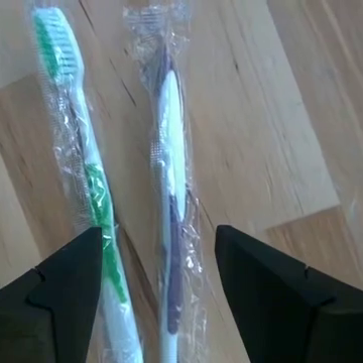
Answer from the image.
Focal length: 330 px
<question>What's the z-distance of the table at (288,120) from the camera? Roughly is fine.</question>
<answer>around 14 cm</answer>
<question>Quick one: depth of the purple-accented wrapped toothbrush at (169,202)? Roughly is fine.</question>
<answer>around 13 cm</answer>
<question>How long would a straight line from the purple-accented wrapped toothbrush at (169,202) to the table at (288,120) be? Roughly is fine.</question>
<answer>around 6 cm</answer>
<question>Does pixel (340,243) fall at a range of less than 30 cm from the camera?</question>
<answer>yes</answer>
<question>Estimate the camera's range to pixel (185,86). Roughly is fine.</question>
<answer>around 14 cm</answer>
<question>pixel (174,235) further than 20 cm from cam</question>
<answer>no</answer>
